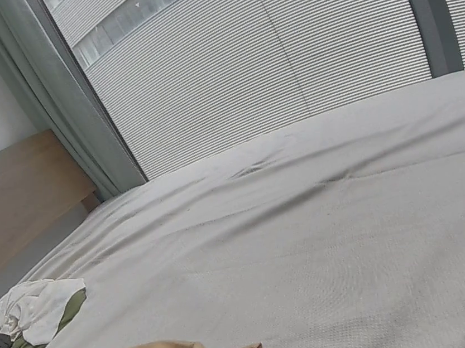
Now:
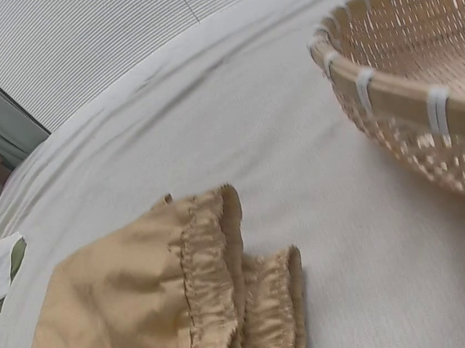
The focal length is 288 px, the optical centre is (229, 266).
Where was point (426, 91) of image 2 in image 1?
moved
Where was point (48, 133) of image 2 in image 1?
[145, 180]
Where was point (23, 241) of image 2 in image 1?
[84, 293]
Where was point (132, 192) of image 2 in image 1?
[214, 308]
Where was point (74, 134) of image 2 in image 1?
[168, 194]
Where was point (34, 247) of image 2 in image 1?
[92, 306]
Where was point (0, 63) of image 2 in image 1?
[120, 100]
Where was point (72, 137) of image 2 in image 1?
[166, 197]
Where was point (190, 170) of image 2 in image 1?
[291, 316]
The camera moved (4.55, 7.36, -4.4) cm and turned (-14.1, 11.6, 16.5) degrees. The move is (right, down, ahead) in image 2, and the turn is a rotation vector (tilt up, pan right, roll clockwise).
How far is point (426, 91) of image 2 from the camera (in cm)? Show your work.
Same point in image 1: it moved, so can't triangulate
Estimated depth ≈ 7.7 cm
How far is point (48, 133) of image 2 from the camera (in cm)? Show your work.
Same point in image 1: (145, 180)
Lens distortion: too large to triangulate
Estimated depth ≈ 114.9 cm
